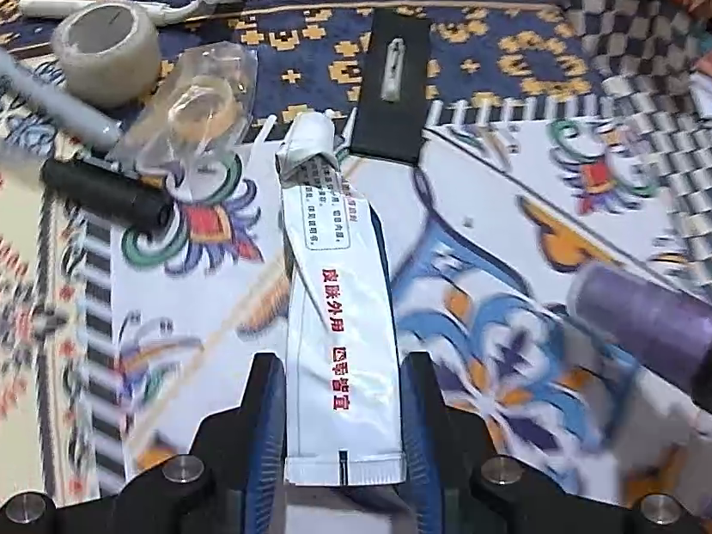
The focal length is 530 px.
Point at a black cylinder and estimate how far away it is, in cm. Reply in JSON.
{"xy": [108, 193], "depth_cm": 15.4}
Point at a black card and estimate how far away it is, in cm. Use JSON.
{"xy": [392, 84], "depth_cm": 18.8}
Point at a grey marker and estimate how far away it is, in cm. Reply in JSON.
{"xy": [35, 89], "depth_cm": 16.4}
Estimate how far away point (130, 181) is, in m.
0.156
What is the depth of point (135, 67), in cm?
16.5
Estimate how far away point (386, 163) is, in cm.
17.4
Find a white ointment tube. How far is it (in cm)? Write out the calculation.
Pixel: (336, 303)
Edge pixels: (290, 299), (389, 297)
Apparent span = sqrt((389 - 290)**2 + (299 - 297)**2) = 99 px
Physical span ~ 2.5 cm
Distance from the camera = focal length * physical span / apparent span = 530 * 2.5 / 99 = 13.4 cm
